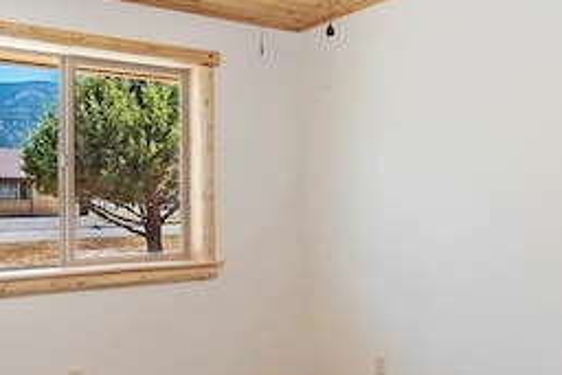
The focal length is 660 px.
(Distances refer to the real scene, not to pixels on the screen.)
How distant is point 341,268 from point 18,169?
194 centimetres

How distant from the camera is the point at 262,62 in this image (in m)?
4.20

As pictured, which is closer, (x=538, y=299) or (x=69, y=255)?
(x=538, y=299)

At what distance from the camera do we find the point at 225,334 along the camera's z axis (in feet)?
13.2

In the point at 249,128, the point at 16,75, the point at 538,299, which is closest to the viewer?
the point at 538,299

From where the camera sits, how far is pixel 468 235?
3.25 meters

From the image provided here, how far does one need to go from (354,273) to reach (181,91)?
1535mm

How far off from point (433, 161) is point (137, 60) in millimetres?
1764

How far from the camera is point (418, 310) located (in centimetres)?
352

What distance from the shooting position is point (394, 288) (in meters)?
3.67

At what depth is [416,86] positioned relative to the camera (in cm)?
354

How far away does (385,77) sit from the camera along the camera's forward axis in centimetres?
373

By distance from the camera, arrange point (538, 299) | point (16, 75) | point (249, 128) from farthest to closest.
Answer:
1. point (249, 128)
2. point (16, 75)
3. point (538, 299)

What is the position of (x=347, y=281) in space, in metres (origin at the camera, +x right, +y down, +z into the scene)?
(0.41, 0.57, 4.00)

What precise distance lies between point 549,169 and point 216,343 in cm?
218

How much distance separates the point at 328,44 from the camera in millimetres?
4131

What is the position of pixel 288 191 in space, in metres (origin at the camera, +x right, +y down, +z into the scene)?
(0.05, 0.03, 4.30)

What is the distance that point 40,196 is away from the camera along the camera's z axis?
11.8ft

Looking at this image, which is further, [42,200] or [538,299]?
[42,200]

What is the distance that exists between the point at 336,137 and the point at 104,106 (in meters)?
1.40

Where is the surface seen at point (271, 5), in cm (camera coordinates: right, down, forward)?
(-6, -105, 379)

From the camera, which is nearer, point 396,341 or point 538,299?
point 538,299

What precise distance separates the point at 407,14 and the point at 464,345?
5.80 feet
